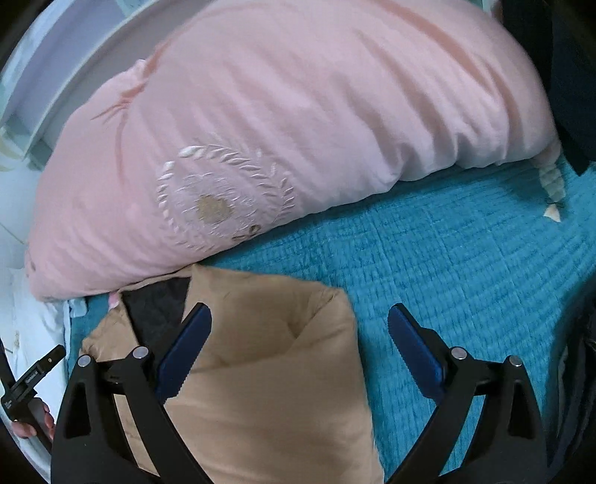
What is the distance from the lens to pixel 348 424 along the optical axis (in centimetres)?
13.0

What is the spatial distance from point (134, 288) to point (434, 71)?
1.280 ft

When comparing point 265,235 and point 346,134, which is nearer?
point 346,134

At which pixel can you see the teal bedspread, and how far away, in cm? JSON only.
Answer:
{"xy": [465, 283], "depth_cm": 16.9}

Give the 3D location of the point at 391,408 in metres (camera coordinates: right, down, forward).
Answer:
(0.078, 0.137, 0.144)

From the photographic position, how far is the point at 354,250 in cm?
21.8

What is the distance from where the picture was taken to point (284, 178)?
16.6 cm

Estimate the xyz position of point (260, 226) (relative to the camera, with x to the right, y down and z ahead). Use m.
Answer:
(-0.035, -0.016, 0.212)

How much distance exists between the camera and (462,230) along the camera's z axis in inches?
7.50

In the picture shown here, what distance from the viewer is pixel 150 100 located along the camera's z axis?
14.3 centimetres

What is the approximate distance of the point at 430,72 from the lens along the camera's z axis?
0.350 feet

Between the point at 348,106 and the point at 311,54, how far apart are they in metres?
0.043

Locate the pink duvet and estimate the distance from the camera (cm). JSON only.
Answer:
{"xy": [279, 130], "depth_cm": 13.8}

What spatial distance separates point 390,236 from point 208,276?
189 mm

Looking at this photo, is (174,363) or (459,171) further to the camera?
(459,171)

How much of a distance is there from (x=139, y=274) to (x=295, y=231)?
202 millimetres

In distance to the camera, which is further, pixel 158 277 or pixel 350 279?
pixel 158 277

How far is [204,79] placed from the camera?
124mm

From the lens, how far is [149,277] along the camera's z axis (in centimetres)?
24.6
